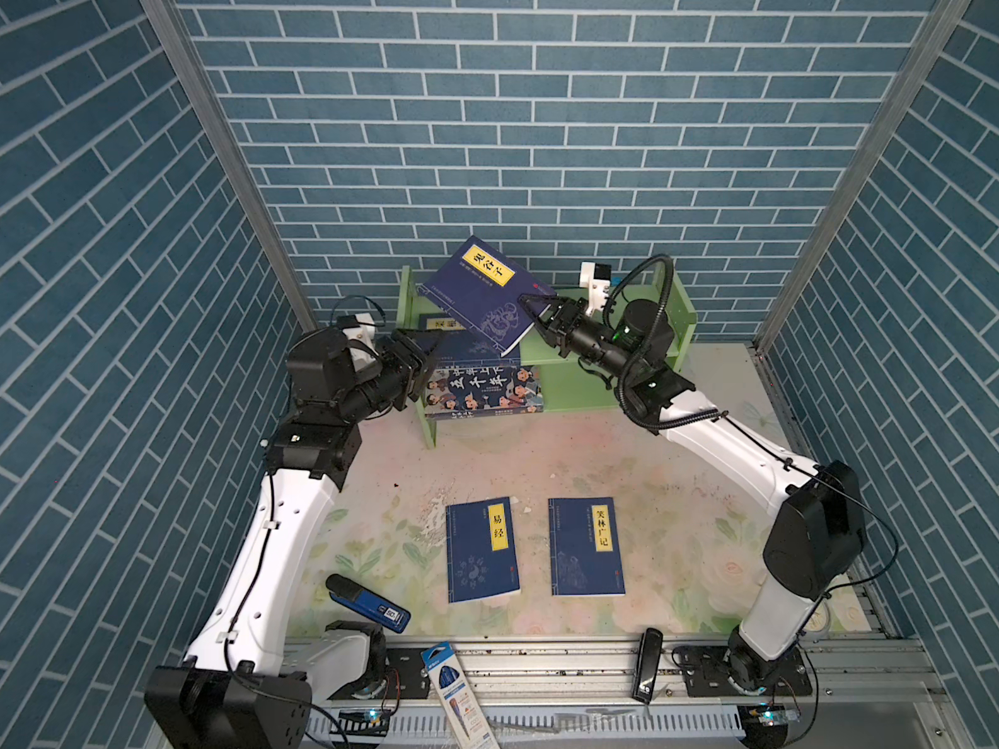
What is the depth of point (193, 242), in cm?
81.4
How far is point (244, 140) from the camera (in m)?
0.882
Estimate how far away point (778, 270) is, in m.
1.122
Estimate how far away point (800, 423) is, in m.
1.131
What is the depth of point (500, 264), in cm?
74.1
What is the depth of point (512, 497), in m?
0.960
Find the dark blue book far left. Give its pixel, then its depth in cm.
(458, 516), 92.8 cm
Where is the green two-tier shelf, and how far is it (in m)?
(430, 431), 0.979 m
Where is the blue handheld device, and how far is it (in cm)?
(353, 594), 79.3 cm
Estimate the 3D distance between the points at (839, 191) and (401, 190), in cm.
89.5
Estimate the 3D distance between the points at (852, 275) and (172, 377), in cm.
127.4
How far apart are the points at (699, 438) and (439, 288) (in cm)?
45.0
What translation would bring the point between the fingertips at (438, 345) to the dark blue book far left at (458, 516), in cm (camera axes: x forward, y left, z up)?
22.8, 0.3, -32.2
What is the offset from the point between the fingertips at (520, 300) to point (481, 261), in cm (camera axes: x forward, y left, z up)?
3.7, 6.5, 6.9
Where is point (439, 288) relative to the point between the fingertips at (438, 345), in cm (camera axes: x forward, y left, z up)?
4.3, 0.7, 9.4
